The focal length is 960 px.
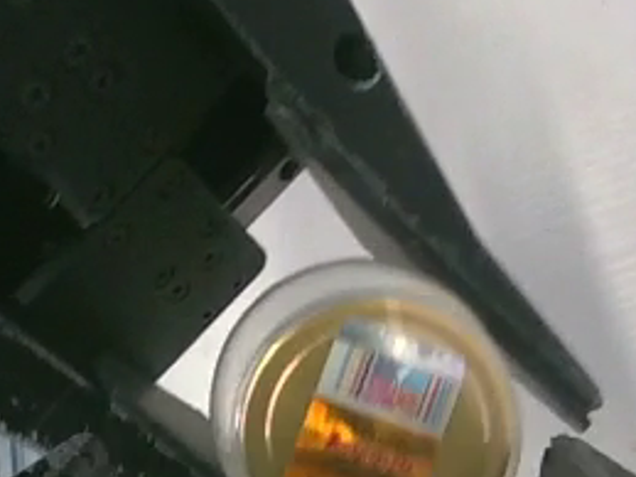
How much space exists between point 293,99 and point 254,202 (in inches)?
2.20

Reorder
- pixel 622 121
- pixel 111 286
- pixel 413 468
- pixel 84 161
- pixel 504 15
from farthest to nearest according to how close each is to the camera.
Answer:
pixel 504 15
pixel 622 121
pixel 111 286
pixel 84 161
pixel 413 468

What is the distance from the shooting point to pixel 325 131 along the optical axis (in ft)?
0.532

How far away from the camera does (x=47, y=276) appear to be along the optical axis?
0.182m

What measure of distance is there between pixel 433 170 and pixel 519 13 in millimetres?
216

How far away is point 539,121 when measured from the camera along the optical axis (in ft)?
1.130

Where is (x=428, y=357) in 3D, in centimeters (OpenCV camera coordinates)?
(1.5, 1.6, 12.7)

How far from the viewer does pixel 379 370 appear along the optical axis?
12.6 cm

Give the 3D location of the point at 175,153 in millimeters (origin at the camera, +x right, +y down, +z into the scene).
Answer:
(-27, -16, 188)

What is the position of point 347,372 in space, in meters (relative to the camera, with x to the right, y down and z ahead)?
(0.004, 0.018, 0.126)

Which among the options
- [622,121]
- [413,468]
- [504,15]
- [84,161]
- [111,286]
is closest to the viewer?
[413,468]

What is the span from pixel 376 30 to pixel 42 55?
0.251 m

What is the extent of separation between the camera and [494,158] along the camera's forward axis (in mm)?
347

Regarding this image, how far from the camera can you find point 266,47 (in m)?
0.155

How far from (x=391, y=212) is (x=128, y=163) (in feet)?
0.160

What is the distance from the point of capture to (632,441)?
29.2 cm

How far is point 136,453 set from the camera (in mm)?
162

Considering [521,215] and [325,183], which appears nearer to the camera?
[325,183]

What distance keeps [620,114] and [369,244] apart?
0.164 metres

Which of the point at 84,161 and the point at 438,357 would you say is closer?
the point at 438,357

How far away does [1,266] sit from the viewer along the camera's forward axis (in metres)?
0.178

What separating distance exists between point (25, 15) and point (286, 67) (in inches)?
1.59

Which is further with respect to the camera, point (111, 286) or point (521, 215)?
point (521, 215)
